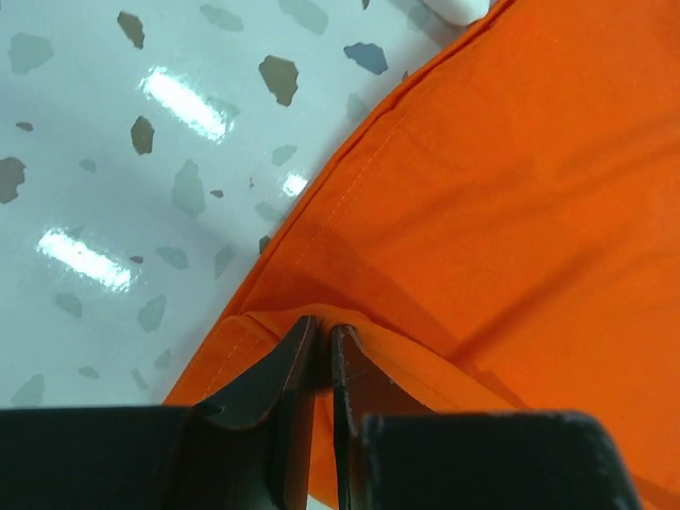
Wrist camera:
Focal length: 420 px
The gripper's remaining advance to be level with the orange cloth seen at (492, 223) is 2.6 in.
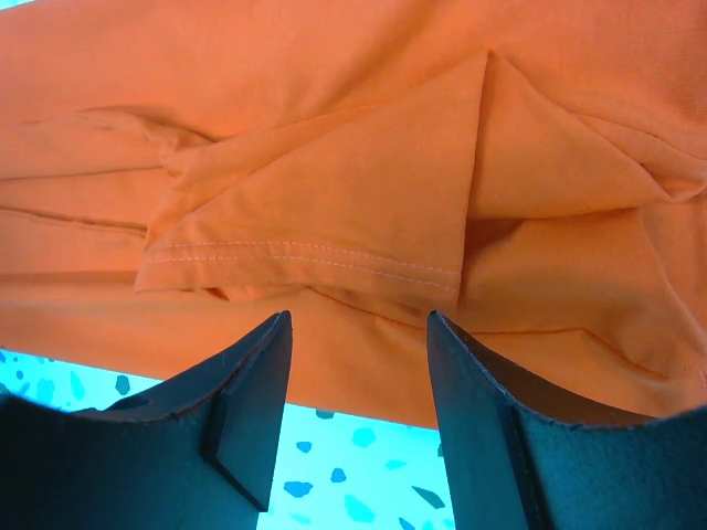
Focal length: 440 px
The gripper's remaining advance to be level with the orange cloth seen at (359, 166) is 2.1 in.
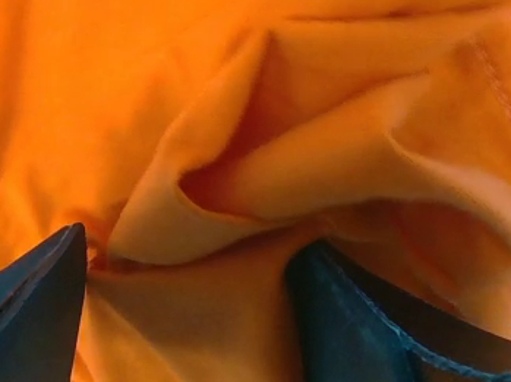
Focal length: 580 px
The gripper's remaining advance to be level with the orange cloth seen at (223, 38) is 0.7 in.
